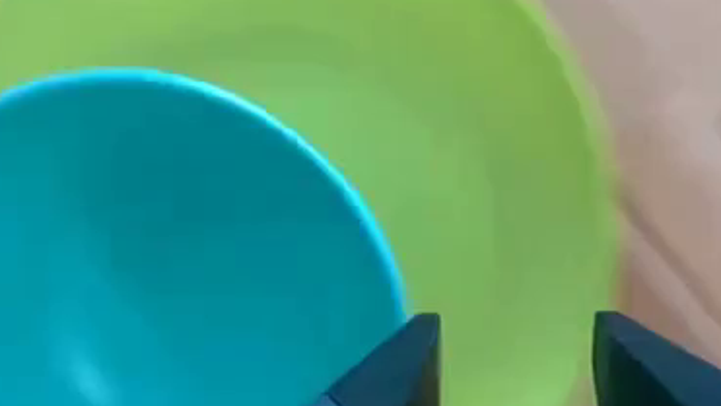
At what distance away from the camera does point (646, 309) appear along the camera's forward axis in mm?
230

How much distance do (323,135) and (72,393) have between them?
120mm

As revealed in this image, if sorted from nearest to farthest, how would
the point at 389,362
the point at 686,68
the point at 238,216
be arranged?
the point at 389,362
the point at 238,216
the point at 686,68

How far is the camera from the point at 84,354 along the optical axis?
216 mm

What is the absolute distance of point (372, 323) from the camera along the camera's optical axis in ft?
0.599

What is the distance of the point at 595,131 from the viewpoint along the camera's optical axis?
0.699 feet

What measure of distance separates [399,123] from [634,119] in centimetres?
8.9

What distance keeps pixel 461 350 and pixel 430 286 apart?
27mm

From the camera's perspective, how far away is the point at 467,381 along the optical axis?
0.764ft

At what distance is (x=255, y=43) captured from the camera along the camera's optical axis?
24.8 centimetres

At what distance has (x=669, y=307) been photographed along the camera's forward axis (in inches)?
8.98

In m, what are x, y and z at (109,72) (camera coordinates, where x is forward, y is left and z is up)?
(0.178, 0.064, 0.034)

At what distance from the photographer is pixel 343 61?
244 millimetres

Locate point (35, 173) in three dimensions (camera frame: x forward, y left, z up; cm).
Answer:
(19.7, 9.1, 0.8)

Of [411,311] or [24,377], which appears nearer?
[24,377]

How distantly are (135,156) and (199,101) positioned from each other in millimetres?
33

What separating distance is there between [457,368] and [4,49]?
201 mm

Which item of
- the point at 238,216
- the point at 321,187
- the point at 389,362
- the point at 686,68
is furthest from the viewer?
the point at 686,68

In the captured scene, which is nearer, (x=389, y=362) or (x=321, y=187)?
(x=389, y=362)

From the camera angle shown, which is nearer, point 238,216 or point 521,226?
point 238,216

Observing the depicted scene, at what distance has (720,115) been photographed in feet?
0.725

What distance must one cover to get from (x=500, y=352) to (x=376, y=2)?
13.8cm

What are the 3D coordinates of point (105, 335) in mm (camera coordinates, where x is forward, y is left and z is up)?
(217, 81, -43)
